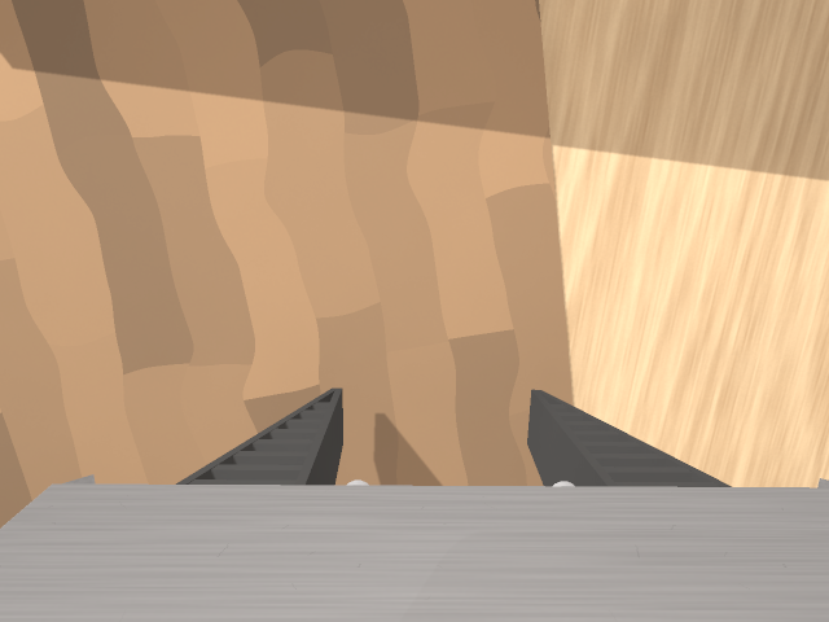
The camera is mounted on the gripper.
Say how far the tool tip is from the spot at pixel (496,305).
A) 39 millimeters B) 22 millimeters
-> A
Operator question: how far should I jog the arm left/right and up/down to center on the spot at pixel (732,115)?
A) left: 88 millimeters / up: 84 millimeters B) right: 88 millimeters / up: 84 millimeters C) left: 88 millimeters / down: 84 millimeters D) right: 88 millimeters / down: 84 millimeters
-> B
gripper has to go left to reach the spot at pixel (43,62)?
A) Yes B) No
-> A
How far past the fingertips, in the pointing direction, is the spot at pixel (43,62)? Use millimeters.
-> 21 millimeters.
